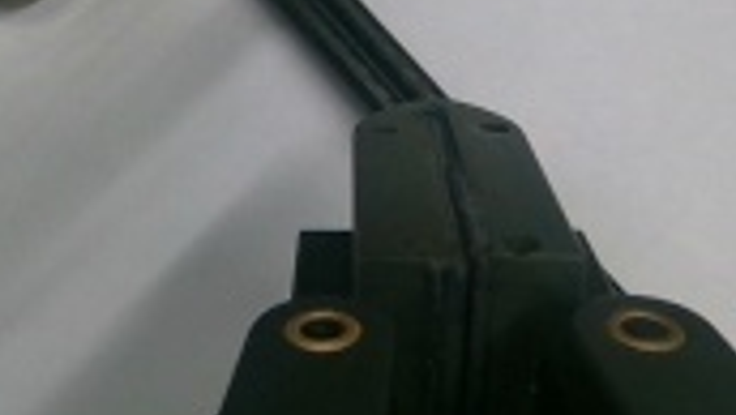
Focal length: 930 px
the surface at [79, 224] camera range	125 millimetres
the surface at [109, 14] camera distance	137 millimetres
the surface at [237, 207] depth (from camera)	128 millimetres
the surface at [335, 160] depth	132 millimetres
the surface at [79, 224] distance from the surface at [190, 344]	23 millimetres
direct distance the surface at [109, 14]–the surface at [601, 246]	80 millimetres
